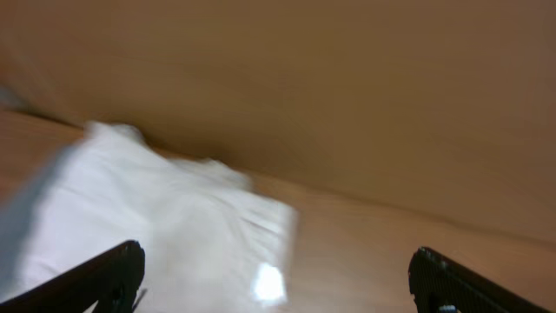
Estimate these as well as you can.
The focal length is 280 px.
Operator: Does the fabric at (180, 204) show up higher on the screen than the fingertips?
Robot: Yes.
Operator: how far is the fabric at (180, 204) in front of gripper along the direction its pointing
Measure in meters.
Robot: Roughly 0.214 m.
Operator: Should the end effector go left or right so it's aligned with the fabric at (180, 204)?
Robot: I'm going with left.
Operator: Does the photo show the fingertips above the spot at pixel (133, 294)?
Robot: Yes.
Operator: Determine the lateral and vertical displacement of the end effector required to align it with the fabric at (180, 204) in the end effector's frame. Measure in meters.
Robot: The gripper should go 0.121 m left and 0.132 m down.
